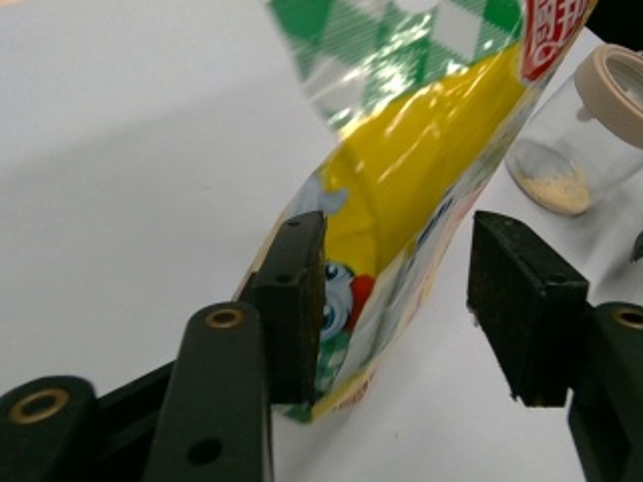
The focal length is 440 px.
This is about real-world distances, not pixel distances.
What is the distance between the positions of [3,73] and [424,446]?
28.4 cm

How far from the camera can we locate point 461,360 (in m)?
0.229

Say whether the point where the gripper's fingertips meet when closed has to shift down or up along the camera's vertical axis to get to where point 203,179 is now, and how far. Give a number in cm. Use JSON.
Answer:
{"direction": "up", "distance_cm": 3.5}

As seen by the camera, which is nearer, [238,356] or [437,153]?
[238,356]

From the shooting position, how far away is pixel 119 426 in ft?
0.224

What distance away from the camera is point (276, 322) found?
77mm

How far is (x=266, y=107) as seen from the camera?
0.920ft

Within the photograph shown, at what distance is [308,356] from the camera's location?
8.1 centimetres

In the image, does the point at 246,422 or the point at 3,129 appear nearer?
the point at 246,422

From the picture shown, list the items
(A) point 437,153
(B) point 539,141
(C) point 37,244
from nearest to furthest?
(A) point 437,153
(C) point 37,244
(B) point 539,141

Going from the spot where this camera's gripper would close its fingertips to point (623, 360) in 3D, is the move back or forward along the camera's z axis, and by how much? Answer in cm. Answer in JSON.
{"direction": "back", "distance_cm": 5.2}

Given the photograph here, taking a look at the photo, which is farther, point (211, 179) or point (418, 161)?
point (211, 179)

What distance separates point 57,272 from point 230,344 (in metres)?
0.162

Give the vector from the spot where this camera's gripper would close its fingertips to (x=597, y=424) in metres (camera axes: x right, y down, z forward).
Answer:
(0.026, 0.028, -0.044)

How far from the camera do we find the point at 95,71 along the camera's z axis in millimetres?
256

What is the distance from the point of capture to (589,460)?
0.217 ft

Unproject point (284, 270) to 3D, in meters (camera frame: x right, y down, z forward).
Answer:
(-0.007, 0.005, 0.081)

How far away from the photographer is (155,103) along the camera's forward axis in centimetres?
25.7

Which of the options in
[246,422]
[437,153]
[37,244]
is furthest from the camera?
[37,244]

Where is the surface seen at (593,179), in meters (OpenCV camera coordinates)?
(0.182, -0.041, 0.277)

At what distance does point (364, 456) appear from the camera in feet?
0.627

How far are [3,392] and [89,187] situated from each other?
0.096 m

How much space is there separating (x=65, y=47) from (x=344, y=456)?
0.874 ft

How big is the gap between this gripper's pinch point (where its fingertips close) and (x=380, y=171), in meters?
0.021

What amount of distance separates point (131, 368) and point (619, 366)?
0.176 m

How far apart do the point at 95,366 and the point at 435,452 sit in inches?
6.01

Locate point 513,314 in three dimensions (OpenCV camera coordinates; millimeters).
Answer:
(38, 14, 83)
